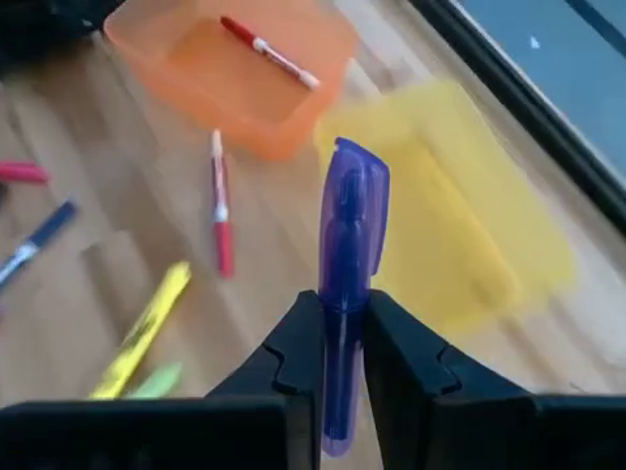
Input: closer one? the purple marker at <342, 261> / pixel <4, 397>
Reply in plain English.
Output: It looks like the purple marker at <342, 261> is nearer.
Input: Tell me the distance from the viewpoint to pixel <194, 154>. Reply in plain English.
Output: I'd say 37.5 centimeters.
Input: Compared with pixel <372, 405>, is pixel <82, 84> farther from the camera?
Output: yes
Input: How far does pixel <283, 50> lie from the point of view of this shot? Reply in plain English.
Output: About 41.5 centimeters.
